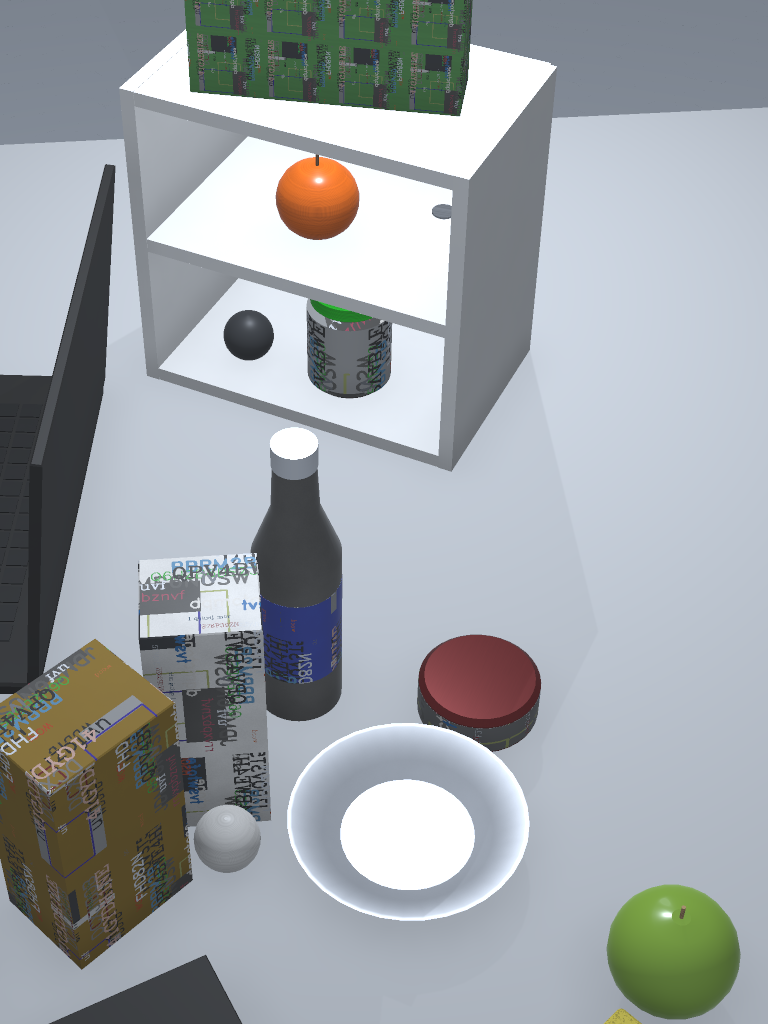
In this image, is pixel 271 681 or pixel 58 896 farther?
pixel 271 681

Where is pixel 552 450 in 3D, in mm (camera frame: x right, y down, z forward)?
(138, -50, 1420)

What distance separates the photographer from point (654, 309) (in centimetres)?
156.3

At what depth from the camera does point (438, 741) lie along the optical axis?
117.3 centimetres

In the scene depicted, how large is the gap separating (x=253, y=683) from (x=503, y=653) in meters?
0.229

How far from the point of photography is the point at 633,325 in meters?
1.545

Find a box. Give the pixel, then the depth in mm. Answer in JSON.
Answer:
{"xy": [91, 801], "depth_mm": 975}

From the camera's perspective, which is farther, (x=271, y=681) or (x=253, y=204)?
(x=253, y=204)

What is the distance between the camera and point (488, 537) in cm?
134.5

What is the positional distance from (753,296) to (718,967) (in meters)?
0.752

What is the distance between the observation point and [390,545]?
1.336 m

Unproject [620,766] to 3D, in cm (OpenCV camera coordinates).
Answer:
(16.2, 17.4, 118.4)

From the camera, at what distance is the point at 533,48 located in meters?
3.833

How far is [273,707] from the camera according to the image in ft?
3.955

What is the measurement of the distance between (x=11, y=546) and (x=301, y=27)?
0.440 meters

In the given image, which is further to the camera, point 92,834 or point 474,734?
point 474,734

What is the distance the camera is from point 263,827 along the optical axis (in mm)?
1141

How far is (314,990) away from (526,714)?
241 mm

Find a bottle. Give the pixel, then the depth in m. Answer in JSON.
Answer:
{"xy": [299, 585], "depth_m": 1.114}
